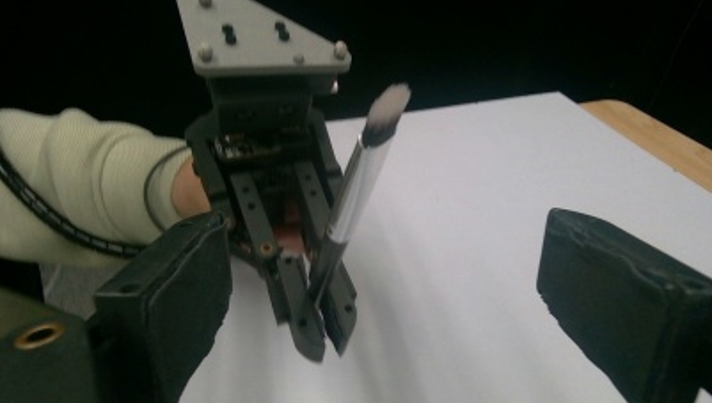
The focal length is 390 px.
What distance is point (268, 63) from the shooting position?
0.529 ft

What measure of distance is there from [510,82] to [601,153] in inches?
35.14

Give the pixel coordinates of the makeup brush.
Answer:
(350,197)

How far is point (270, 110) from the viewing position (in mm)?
192

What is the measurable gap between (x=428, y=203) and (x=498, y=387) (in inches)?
7.00

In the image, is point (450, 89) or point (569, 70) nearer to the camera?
point (450, 89)

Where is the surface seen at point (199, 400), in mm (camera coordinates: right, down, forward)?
(-96, 123, 234)

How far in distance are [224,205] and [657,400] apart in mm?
160

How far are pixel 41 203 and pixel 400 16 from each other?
882mm

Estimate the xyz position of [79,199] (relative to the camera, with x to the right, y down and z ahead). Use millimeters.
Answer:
(-203, -1, 278)

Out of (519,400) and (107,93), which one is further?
(107,93)

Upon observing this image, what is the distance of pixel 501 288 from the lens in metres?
0.29

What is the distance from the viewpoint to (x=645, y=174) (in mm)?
394

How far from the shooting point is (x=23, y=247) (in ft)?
0.98

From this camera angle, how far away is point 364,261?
317 mm

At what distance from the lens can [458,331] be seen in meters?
0.27

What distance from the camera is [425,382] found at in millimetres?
239

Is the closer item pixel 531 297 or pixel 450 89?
pixel 531 297
